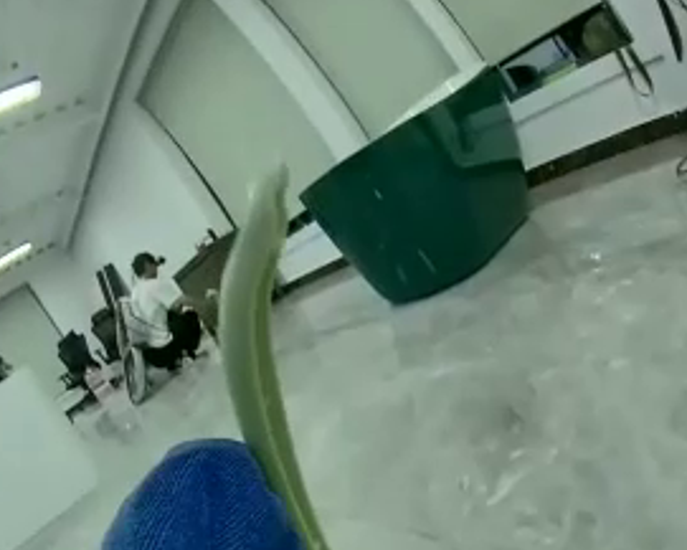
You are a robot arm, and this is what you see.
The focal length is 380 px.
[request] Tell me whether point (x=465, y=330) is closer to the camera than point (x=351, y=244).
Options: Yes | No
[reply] Yes
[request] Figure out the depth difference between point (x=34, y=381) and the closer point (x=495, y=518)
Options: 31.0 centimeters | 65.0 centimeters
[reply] 65.0 centimeters
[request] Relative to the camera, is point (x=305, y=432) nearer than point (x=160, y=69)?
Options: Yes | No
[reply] Yes
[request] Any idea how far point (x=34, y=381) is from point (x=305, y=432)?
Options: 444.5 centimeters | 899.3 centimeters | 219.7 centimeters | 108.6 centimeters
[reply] 108.6 centimeters
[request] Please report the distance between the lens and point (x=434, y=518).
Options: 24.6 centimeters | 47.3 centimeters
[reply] 47.3 centimeters
